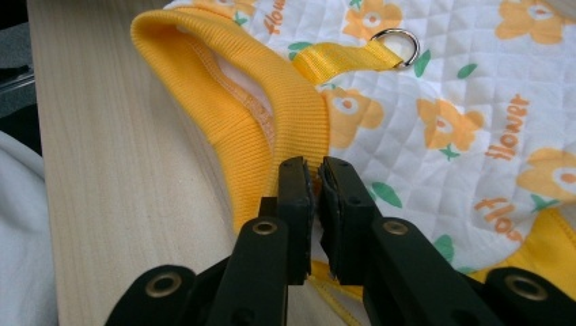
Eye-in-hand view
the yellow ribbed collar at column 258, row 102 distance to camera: 121mm
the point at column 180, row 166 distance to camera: 144mm
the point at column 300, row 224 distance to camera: 74mm
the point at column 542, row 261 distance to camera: 98mm
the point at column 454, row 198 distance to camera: 103mm
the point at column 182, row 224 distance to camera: 131mm
